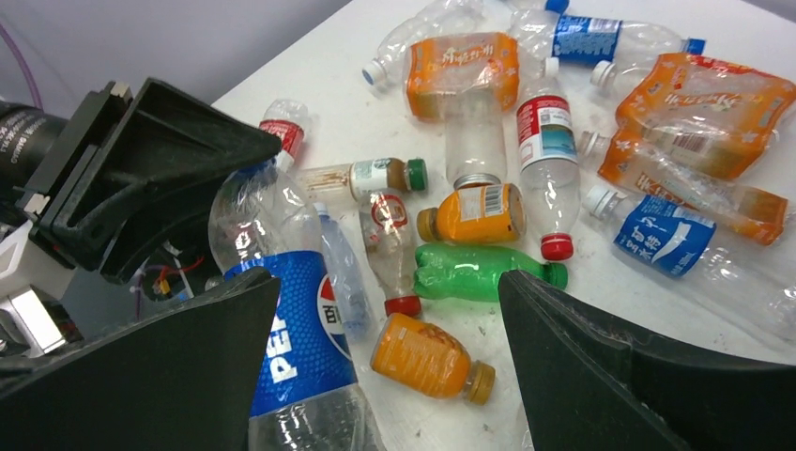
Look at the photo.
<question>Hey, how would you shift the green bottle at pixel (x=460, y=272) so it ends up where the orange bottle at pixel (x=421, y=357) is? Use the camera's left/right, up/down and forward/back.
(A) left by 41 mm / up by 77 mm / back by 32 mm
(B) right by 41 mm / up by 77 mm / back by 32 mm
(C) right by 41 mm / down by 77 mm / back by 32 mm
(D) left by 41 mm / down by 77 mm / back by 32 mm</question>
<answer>D</answer>
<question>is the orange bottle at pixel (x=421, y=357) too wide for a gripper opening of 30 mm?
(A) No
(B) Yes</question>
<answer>B</answer>
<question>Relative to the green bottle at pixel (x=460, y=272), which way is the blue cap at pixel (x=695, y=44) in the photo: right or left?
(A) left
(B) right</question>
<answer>B</answer>
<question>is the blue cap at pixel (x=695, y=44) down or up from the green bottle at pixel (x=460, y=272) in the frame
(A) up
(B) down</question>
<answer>A</answer>
